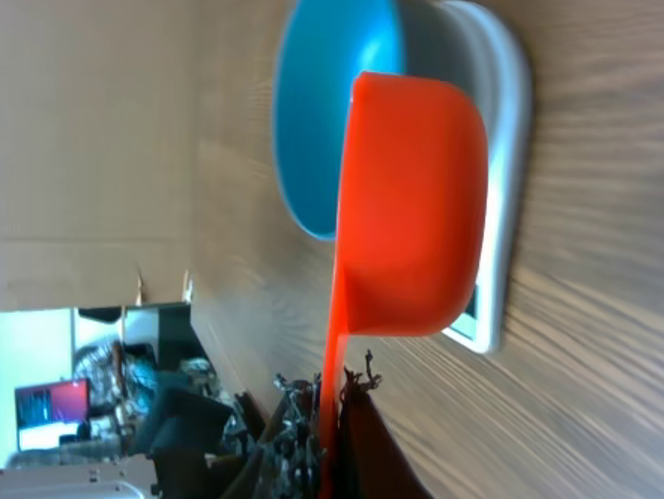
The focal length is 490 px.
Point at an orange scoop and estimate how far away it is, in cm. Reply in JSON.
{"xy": [412, 202], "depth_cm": 8.8}
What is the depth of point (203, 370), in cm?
413.0
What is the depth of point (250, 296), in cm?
74.5
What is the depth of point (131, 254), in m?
1.025
